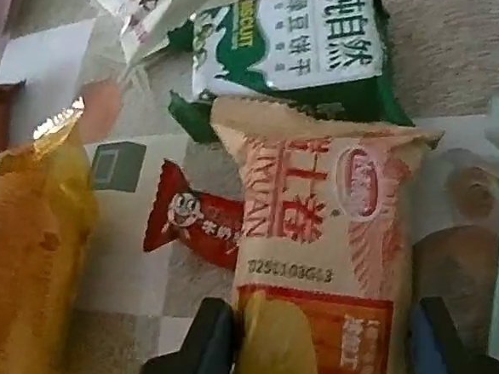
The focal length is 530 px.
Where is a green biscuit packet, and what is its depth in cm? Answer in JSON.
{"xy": [307, 44], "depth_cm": 16.1}
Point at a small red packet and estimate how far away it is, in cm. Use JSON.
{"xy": [208, 221], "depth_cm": 15.4}
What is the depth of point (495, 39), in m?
0.175
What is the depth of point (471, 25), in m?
0.179
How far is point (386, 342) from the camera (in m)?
0.115
